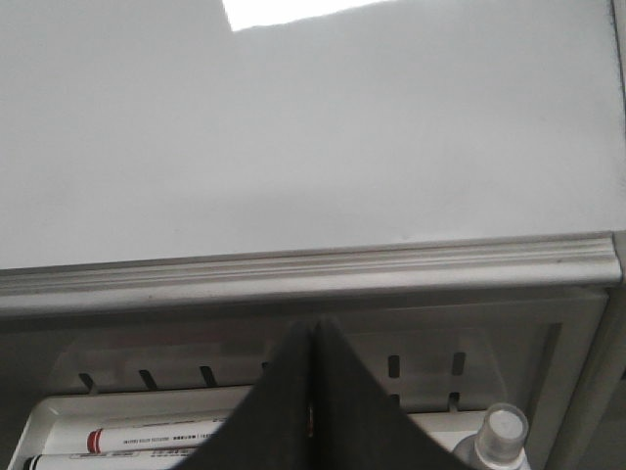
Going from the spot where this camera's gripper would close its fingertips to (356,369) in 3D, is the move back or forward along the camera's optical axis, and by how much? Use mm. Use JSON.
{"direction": "back", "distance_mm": 30}

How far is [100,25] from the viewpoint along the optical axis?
8.07 inches

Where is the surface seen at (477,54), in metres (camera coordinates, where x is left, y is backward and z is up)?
(-0.064, -0.192, 0.068)

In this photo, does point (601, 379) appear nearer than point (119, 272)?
No

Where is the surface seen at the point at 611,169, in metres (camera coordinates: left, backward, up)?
(-0.114, -0.186, 0.021)

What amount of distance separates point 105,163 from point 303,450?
0.560ft

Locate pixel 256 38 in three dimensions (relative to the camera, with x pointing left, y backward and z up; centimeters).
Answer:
(2.5, -20.0, 7.7)

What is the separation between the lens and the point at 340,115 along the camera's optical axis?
0.196m

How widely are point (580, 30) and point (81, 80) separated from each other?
0.670ft

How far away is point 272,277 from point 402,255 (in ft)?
0.175

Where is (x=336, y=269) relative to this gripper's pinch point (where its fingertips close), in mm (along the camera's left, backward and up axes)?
(-7, -76, 14)

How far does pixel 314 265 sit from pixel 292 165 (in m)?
0.042

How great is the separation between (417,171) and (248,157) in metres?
0.069

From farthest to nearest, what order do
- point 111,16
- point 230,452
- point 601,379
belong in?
point 601,379 > point 111,16 > point 230,452

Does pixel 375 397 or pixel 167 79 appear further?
pixel 167 79

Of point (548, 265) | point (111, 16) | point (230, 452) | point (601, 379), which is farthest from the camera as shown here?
point (601, 379)

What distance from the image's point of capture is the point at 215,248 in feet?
0.649

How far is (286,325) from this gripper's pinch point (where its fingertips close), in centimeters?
10.4

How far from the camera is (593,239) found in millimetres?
185

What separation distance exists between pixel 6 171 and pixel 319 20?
147 mm

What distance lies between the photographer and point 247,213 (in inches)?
7.76

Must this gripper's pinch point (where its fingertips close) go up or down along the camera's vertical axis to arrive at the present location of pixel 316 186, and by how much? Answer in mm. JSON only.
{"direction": "up", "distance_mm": 47}

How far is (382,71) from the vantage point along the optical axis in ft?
0.640

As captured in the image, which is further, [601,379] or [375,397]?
[601,379]

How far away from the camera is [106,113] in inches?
8.00

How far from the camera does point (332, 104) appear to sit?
7.72 inches

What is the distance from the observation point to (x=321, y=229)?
19.5 centimetres
